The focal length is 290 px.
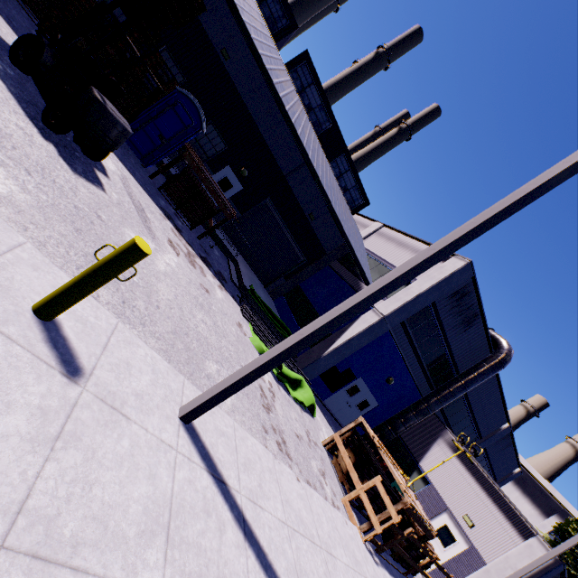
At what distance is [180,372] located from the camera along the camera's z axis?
4.71 metres

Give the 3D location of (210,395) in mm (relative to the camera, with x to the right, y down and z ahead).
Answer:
(-1013, 1376, 3748)

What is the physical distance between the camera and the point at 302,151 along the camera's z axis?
11.4m

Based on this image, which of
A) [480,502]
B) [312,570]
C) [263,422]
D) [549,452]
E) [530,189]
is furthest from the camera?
[549,452]

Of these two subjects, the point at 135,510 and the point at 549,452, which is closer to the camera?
the point at 135,510

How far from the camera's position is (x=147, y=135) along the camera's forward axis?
1038 cm

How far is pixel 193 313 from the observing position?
6.73m

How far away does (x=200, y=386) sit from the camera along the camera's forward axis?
5.04m

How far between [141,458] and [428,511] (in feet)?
56.0

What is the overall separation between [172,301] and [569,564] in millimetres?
36160

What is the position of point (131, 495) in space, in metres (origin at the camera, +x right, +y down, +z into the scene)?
(-1.38, 1.81, 2.53)

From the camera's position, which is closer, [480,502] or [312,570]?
[312,570]

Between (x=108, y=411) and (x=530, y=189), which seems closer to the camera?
(x=108, y=411)

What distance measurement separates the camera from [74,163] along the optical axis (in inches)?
226

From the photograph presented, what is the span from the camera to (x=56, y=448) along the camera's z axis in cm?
221

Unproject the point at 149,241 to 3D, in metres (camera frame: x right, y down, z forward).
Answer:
(-3.33, -1.13, 6.89)

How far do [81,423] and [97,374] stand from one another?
0.58 metres

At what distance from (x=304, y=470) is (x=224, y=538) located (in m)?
4.53

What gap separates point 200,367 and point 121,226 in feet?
11.0

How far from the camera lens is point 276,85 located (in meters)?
10.7

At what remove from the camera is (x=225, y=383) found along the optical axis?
378cm

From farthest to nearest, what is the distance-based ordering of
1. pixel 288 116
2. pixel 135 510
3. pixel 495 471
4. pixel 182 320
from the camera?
pixel 495 471, pixel 288 116, pixel 182 320, pixel 135 510

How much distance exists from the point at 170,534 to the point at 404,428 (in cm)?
1725
